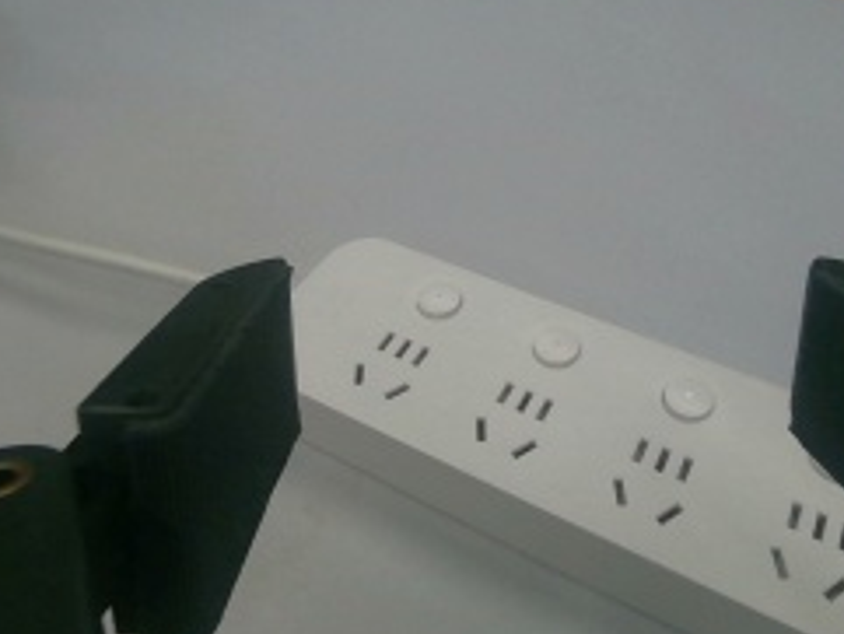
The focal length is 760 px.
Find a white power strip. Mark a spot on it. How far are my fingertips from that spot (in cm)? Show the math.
Where the fingertips would meet: pixel (520, 317), depth ≈ 11.2 cm
White power strip: pixel (607, 450), depth ≈ 21.0 cm
Ahead = object depth − fingertip depth = 21.0 − 11.2 = 9.8 cm
Right of the fingertips ≈ 3.2 cm
Down from the fingertips ≈ 4.4 cm
Total distance = √(ahead² + right² + down²) = √(9.8² + 3.2² + 4.4²) = 11.2 cm
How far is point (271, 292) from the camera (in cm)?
8.8
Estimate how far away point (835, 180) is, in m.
0.334
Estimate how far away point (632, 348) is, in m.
0.234
